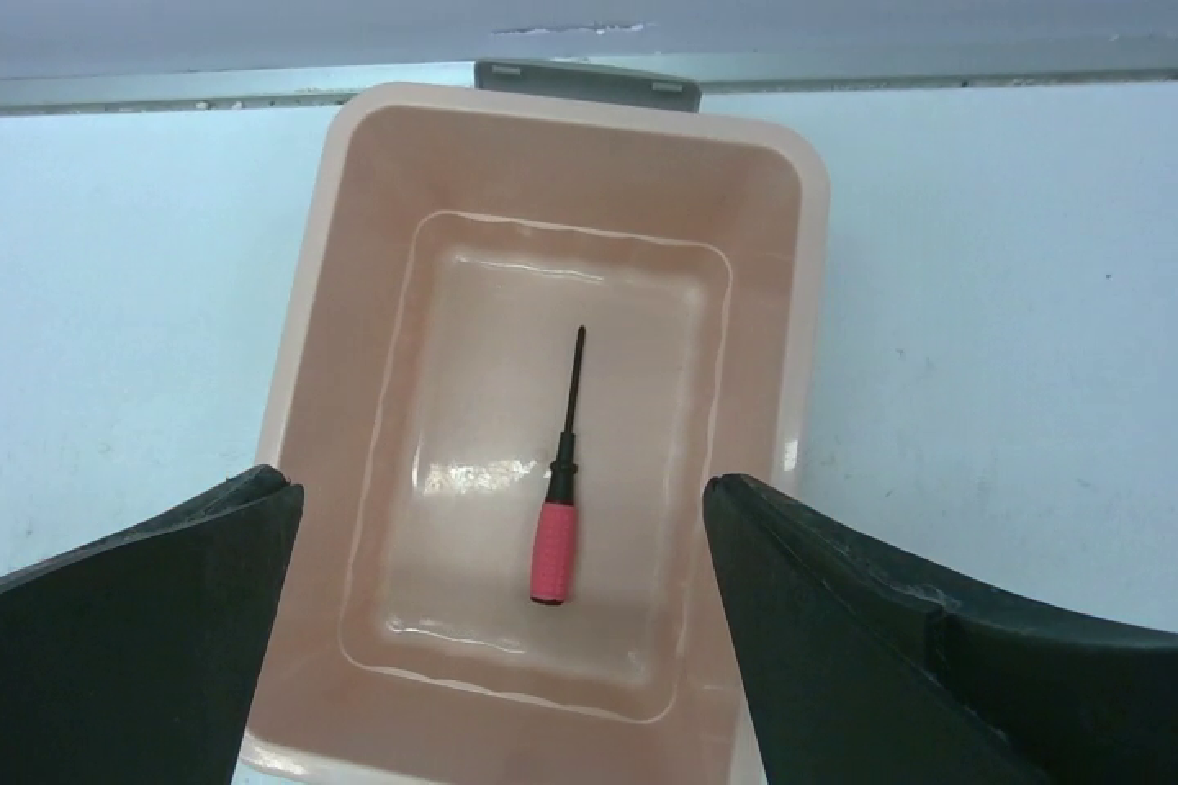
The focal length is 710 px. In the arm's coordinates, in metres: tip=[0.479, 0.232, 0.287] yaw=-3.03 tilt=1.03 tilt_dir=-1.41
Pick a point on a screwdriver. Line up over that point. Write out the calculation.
Screwdriver: at (563, 466)
Where the gripper would land: (547, 496)
Error right in the image ≈ 0.009 m
Error up in the image ≈ 0.017 m
Image right, in the arm's axes = (cos(yaw), sin(yaw)) = (cos(-3.03), sin(-3.03)) = (-0.994, -0.111)
Image up, in the arm's axes = (-sin(yaw), cos(yaw)) = (0.111, -0.994)
Move = error right × image right + error up × image up = 0.009 × (-0.994, -0.111) + 0.017 × (0.111, -0.994) = (-0.007, -0.018) m
New position = tip + move = (0.479, 0.232) + (-0.007, -0.018) = (0.472, 0.214) m
Length of the move = √((-0.007)² + (-0.018)²) = 0.019 m
Lined up to begin with (within 0.02 m)? 0.019 < 0.02, so yes
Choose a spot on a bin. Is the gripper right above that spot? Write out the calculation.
Bin: at (316, 295)
Where the gripper would land: (547, 496)
Error right in the image ≈ -0.093 m
Error up in the image ≈ 0.084 m
Image right, in the arm's axes = (cos(yaw), sin(yaw)) = (cos(-3.03), sin(-3.03)) = (-0.994, -0.111)
Image up, in the arm's axes = (-sin(yaw), cos(yaw)) = (0.111, -0.994)
Move = error right × image right + error up × image up = -0.093 × (-0.994, -0.111) + 0.084 × (0.111, -0.994) = (0.102, -0.073) m
New position = tip + move = (0.479, 0.232) + (0.102, -0.073) = (0.581, 0.159) m
Length of the move = √(0.102² + (-0.073)²) = 0.125 m
Lined up (within 0.02 m)? 0.125 ≥ 0.02, so no
